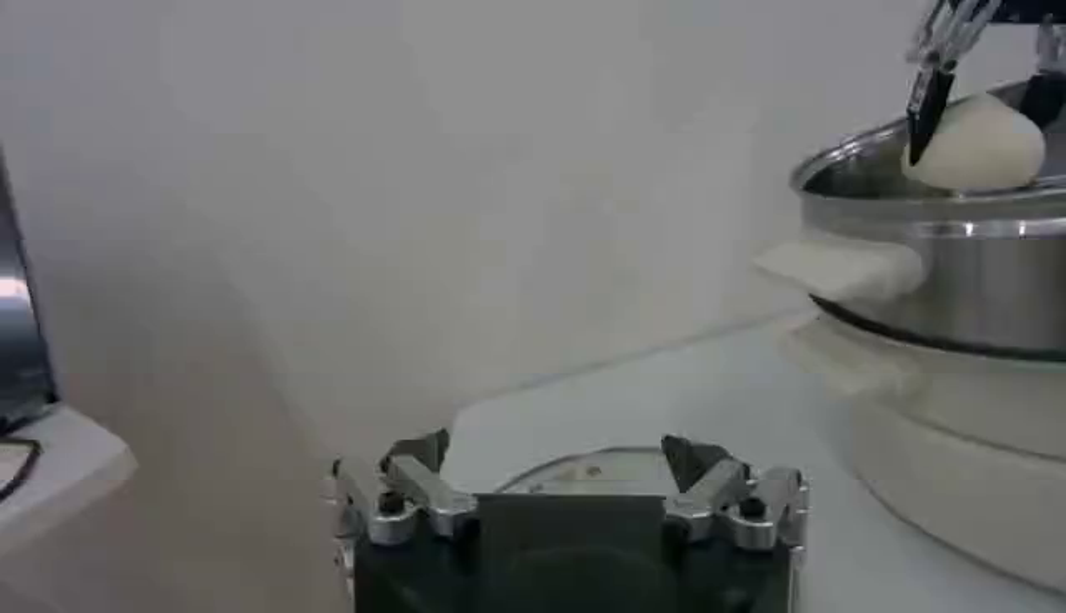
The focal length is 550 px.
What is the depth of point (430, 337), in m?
0.70
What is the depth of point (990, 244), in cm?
22.2
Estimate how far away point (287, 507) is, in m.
0.82
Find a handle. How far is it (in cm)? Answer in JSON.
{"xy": [841, 269], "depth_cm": 26.6}
